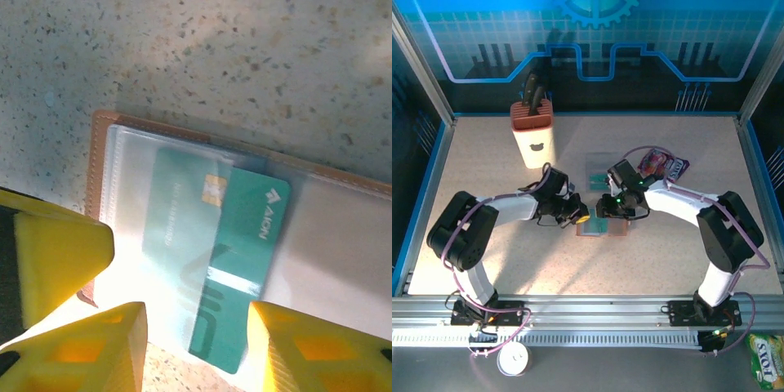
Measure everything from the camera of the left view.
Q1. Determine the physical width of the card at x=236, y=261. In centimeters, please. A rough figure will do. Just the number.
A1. 2

